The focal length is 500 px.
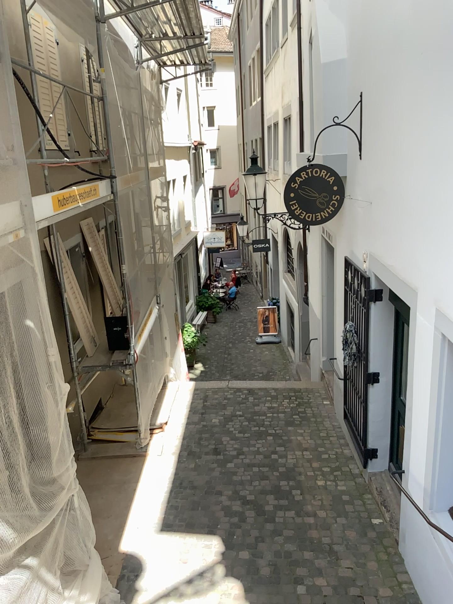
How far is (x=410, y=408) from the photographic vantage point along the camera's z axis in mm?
3502

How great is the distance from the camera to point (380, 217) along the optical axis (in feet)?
13.6

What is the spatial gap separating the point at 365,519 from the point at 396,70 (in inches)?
150

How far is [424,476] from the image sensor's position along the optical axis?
11.1ft

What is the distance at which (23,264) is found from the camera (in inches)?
109

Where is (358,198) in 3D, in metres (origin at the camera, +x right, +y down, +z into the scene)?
(1.23, -0.96, 4.72)

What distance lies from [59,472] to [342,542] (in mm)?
2567

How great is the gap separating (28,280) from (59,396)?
29.4 inches

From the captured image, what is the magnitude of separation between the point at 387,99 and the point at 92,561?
13.2 ft

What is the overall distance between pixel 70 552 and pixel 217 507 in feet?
5.97

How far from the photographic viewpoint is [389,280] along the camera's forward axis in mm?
4207

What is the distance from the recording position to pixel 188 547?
433cm

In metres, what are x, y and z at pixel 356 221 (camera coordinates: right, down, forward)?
(1.25, -0.76, 4.89)

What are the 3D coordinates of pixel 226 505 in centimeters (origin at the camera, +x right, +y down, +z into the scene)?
(-1, 202, 497)

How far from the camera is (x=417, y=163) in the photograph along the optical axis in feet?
10.5

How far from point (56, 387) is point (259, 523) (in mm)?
2584

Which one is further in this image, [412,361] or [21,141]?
[412,361]

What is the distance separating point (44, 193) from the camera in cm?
353

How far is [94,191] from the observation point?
169 inches
